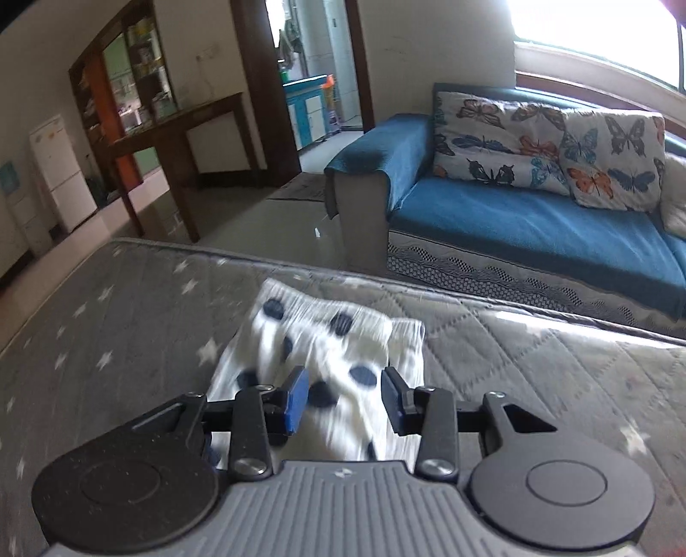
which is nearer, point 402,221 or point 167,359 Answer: point 167,359
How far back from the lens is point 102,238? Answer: 2.413 m
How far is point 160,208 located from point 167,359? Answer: 2.724 m
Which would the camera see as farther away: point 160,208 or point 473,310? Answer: point 160,208
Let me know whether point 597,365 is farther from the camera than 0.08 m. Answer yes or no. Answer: yes
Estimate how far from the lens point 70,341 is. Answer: 0.302 m
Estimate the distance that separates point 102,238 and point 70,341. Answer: 2.971 m
